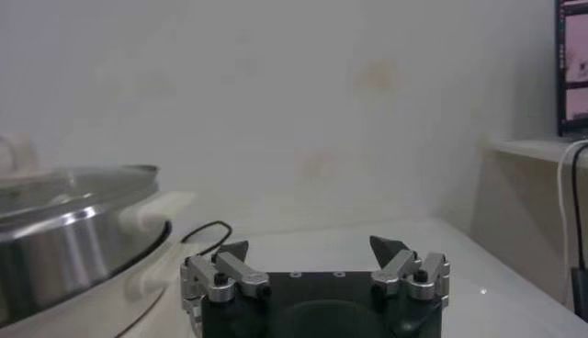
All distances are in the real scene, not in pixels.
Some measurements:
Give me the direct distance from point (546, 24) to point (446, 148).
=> About 31.1 cm.
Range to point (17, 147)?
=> About 65.4 cm.
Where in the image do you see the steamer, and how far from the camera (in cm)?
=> (63, 248), 22.4 cm
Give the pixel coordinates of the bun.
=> No bun in this image.
